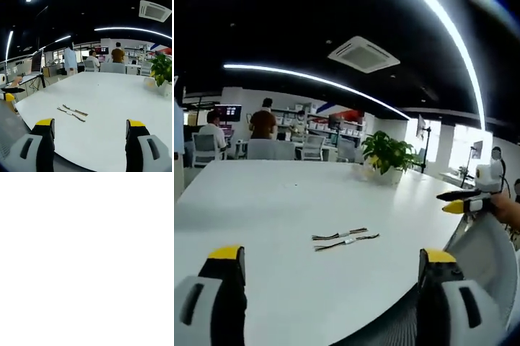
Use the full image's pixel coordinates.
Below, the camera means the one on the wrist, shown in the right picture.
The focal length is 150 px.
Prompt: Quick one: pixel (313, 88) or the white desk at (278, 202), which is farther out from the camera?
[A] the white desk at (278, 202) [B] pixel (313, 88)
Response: B

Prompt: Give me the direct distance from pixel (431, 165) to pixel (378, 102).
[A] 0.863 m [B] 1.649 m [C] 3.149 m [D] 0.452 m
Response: C

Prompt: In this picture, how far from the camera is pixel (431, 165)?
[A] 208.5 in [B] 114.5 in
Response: A

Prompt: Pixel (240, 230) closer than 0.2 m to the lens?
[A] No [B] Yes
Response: A

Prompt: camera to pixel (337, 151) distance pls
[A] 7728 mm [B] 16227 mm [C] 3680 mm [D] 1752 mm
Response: C

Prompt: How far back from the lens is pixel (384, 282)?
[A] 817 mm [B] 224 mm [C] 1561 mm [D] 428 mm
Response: B

